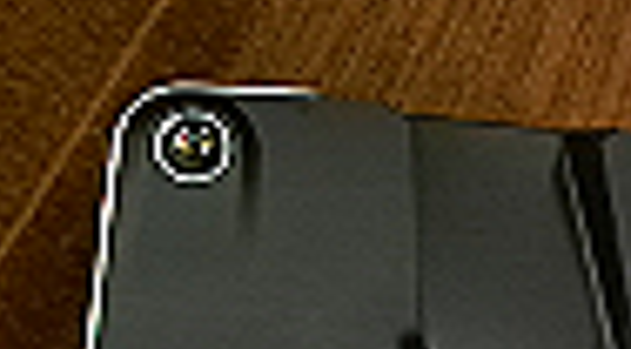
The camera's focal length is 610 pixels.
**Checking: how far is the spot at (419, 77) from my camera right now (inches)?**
32.8

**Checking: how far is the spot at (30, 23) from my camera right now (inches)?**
28.3

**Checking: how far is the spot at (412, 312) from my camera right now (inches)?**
17.5

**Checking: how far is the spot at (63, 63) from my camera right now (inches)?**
28.2

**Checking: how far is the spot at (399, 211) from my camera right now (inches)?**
18.4

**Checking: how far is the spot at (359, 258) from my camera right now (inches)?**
17.8

